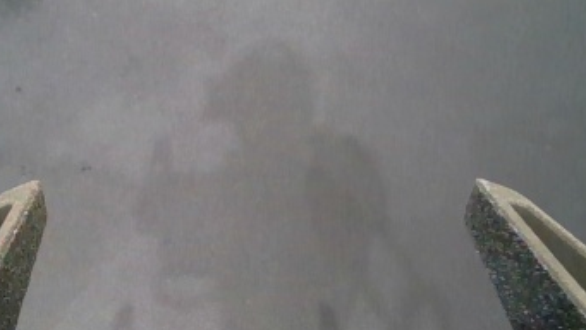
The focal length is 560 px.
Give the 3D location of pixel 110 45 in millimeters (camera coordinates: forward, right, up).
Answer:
(307, -102, 67)

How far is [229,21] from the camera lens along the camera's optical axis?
0.32m

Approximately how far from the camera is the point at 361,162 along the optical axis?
1.021 feet

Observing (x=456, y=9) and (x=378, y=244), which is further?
(x=456, y=9)

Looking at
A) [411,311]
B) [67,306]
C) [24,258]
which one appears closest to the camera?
[24,258]

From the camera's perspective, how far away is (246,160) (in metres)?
0.30

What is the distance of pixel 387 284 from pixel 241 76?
136mm

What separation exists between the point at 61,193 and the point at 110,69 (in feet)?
0.24

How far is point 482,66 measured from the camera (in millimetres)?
339

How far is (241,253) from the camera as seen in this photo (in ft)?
0.94

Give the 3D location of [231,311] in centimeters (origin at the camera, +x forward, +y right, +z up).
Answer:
(27.7, -3.2, -7.5)

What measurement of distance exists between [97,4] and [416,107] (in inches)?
7.39

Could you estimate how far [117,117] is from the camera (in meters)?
0.30

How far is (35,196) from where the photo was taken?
11.3 cm

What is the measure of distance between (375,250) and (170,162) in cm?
11.7

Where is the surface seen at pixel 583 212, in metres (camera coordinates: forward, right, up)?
(0.323, 0.153, -0.027)

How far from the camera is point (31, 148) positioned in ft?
0.93

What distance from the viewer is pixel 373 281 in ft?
0.96

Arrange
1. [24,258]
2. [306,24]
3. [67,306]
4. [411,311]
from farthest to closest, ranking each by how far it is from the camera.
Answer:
[306,24], [411,311], [67,306], [24,258]

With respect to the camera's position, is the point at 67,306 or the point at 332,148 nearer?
the point at 67,306

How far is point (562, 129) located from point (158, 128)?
22.2cm

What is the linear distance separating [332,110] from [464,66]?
0.263 ft

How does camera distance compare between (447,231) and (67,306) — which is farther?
(447,231)
